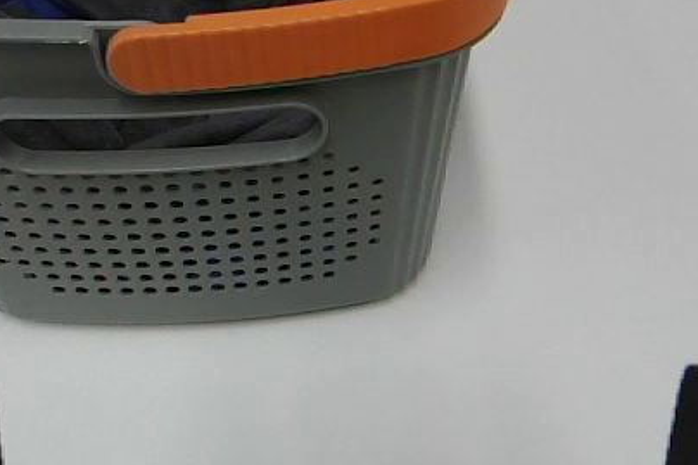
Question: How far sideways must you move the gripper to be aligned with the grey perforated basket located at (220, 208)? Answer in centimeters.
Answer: left: 4.3 centimeters

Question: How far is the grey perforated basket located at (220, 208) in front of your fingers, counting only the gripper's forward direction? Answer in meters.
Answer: 0.221 meters

